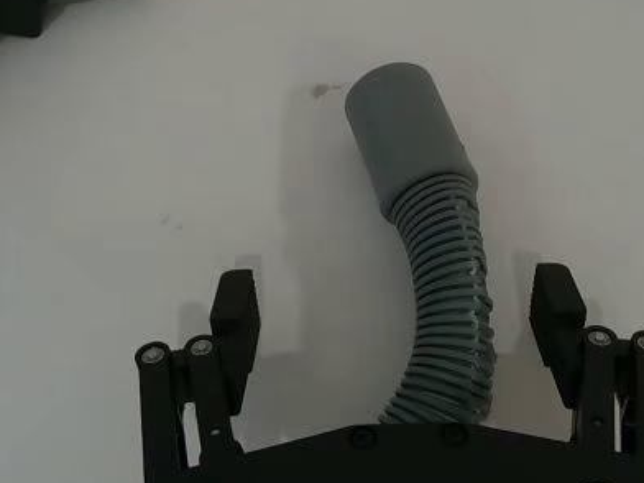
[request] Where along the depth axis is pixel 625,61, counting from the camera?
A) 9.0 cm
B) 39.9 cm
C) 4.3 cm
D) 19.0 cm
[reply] D
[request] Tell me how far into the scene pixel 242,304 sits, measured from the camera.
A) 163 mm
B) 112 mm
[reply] A
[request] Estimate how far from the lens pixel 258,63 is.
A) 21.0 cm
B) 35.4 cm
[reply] A
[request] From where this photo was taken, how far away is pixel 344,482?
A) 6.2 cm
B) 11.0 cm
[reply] B
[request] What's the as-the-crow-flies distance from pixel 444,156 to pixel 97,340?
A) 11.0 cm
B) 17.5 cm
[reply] A
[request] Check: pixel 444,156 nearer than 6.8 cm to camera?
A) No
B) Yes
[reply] A
